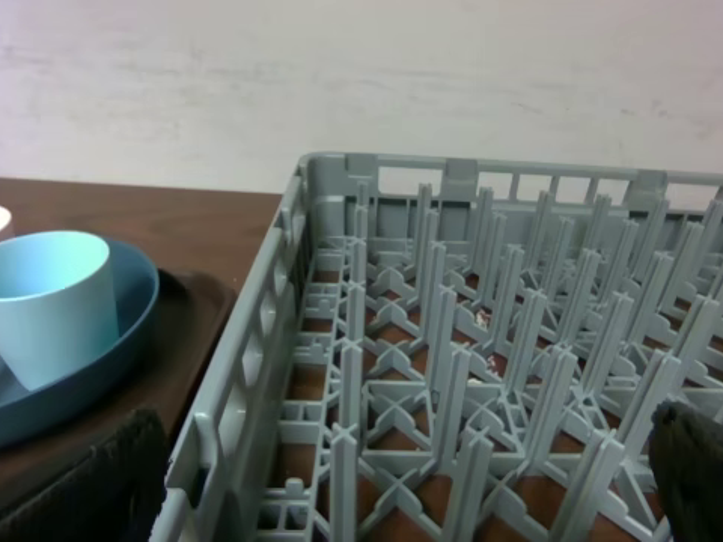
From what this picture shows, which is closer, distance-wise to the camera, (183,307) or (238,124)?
(183,307)

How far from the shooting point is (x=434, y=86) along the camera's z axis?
1.774 feet

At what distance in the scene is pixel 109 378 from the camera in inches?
12.47

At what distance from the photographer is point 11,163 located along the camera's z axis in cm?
62.6

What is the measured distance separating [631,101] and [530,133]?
0.380 ft

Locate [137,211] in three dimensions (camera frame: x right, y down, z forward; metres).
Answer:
(-0.251, -0.067, 0.569)

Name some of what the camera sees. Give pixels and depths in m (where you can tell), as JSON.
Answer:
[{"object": "light-blue cup", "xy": [42, 301], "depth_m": 0.273}, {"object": "rack", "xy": [524, 362]}]

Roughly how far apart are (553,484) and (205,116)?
526 millimetres

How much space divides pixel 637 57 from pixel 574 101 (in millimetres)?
77

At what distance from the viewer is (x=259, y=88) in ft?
1.831

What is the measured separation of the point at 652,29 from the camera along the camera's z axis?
49.0cm

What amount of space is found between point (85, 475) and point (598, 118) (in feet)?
1.964

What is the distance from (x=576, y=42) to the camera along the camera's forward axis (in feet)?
1.654

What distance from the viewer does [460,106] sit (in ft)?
1.800

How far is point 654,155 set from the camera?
0.556m

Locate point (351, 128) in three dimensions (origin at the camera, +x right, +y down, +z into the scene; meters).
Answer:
(-0.010, -0.166, 0.572)

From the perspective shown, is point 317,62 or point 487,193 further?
point 317,62
